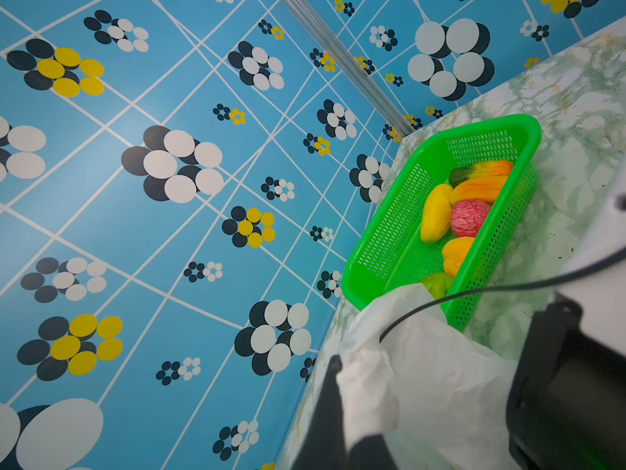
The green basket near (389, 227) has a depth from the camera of 55.0cm.
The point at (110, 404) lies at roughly 49.4cm from the camera.
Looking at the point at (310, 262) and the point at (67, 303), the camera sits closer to the point at (67, 303).
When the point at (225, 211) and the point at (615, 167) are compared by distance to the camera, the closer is the point at (615, 167).
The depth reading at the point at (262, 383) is 60.5cm.
